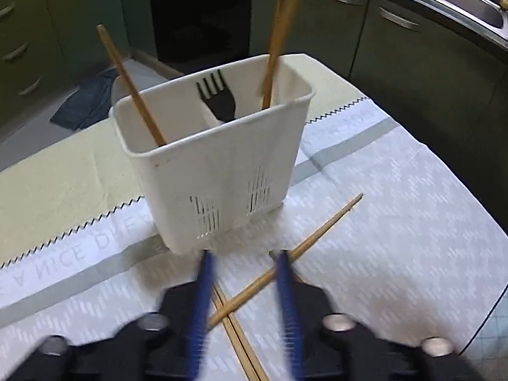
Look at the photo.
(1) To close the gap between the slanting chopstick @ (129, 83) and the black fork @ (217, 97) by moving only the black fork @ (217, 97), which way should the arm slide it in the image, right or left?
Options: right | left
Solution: left
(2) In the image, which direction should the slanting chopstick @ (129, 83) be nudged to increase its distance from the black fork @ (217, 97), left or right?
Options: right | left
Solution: left
